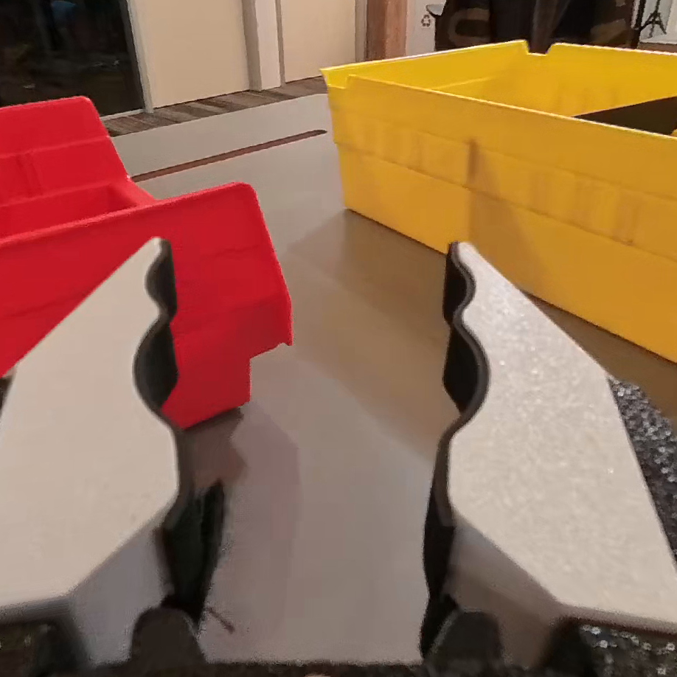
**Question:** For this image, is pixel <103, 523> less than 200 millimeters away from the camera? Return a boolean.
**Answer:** true

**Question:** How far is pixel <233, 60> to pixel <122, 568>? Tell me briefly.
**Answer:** 4886 millimeters

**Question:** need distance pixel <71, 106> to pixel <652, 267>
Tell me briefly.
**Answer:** Close to 320 millimeters.

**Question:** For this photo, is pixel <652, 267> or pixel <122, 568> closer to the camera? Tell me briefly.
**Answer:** Pixel <122, 568> is nearer the lens.

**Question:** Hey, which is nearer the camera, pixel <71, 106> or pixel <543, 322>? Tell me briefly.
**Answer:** Pixel <543, 322> is closer to the camera.

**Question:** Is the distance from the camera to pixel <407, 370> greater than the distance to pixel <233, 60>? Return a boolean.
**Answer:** false

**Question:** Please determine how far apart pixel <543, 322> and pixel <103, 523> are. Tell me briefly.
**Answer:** About 77 millimeters.

